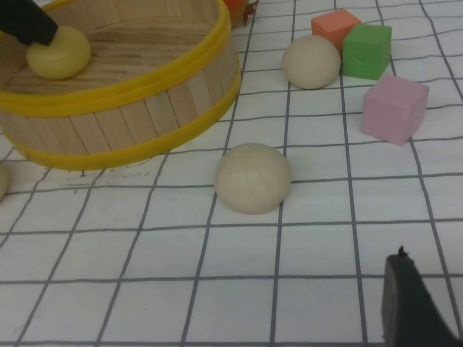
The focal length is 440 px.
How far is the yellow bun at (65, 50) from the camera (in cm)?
40.4
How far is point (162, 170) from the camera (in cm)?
34.2
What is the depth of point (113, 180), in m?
0.344
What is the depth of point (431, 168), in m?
0.297
